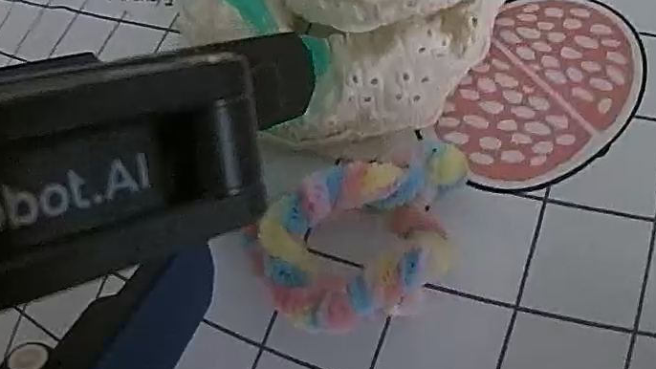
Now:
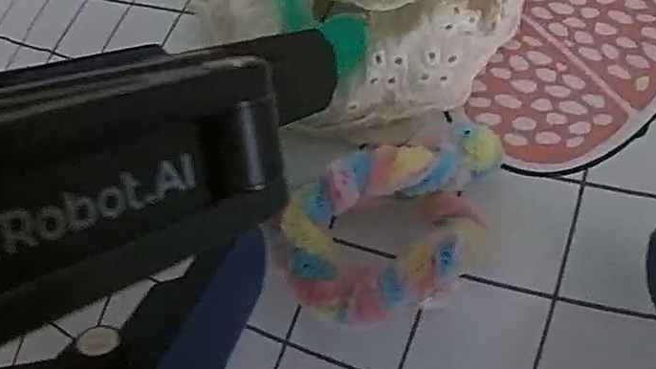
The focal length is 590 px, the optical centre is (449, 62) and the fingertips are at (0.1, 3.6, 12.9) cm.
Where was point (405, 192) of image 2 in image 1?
[375, 206]
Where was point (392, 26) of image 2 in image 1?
[368, 47]
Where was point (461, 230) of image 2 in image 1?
[425, 242]
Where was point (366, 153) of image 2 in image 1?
[340, 168]
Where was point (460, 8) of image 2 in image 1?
[433, 31]
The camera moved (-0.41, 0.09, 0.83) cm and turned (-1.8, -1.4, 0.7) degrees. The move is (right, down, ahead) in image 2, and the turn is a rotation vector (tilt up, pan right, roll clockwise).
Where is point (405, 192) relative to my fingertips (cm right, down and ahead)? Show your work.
Match in image 1: (375, 206)
Lens distortion: too large to triangulate
Depth ≈ 12.3 cm
Right of the camera = (x - centre x) × depth / focal length = (405 - 449) × 12.3 / 590 = -0.9 cm
Down from the camera = (y - centre y) × depth / focal length = (192 - 62) × 12.3 / 590 = 2.7 cm
From the fingertips = (right, down, depth) - fingertips = (-0.9, 2.7, 12.3) - (0.1, 3.6, 12.9) = (-1.0, -0.9, -0.6) cm
Between the fingers? maybe
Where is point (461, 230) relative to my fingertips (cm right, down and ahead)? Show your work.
Match in image 1: (425, 242)
Lens distortion: too large to triangulate
Depth ≈ 11.3 cm
Right of the camera = (x - centre x) × depth / focal length = (461 - 449) × 11.3 / 590 = 0.2 cm
Down from the camera = (y - centre y) × depth / focal length = (230 - 62) × 11.3 / 590 = 3.2 cm
From the fingertips = (right, down, depth) - fingertips = (0.2, 3.2, 11.3) - (0.1, 3.6, 12.9) = (0.1, -0.4, -1.6) cm
Between the fingers? yes
